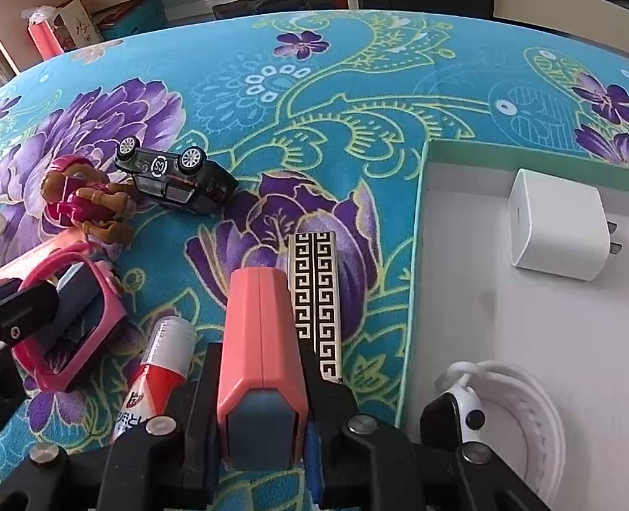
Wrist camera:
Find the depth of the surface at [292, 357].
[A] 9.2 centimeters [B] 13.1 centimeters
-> A
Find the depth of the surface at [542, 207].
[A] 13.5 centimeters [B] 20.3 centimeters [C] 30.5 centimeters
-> A
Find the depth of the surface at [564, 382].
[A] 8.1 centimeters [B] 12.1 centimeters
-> B
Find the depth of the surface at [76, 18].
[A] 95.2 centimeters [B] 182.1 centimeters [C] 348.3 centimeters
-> A
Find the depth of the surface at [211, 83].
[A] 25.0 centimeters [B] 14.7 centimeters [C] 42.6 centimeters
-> A
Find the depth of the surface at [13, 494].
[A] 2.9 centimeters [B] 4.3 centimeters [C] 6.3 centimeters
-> B
